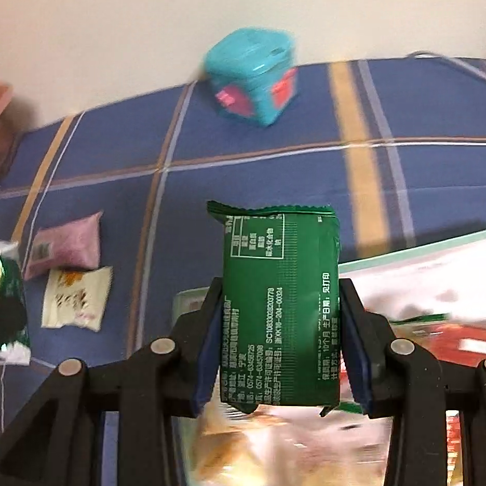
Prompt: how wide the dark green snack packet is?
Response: roughly 0.04m

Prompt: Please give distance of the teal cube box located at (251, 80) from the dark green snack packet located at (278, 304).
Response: roughly 0.25m

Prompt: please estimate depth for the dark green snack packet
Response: roughly 0.10m

